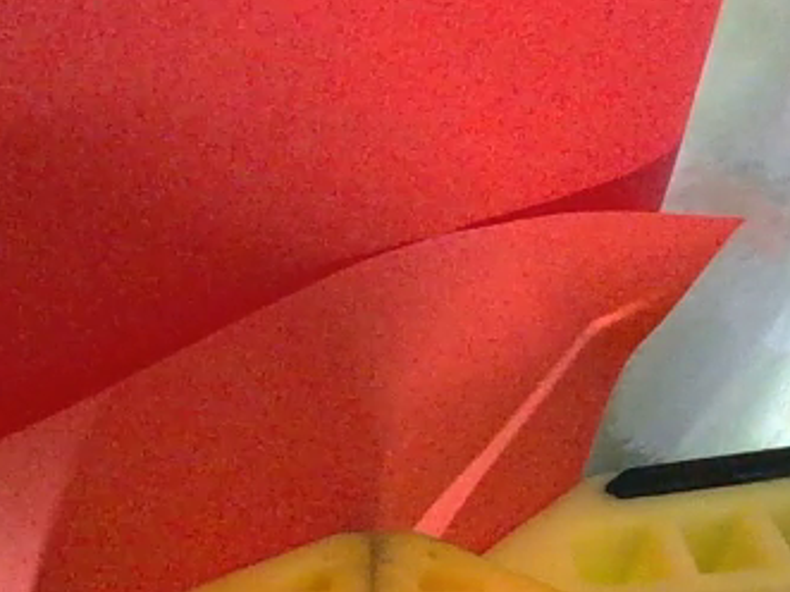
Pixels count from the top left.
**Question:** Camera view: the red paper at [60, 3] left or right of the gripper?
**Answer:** left

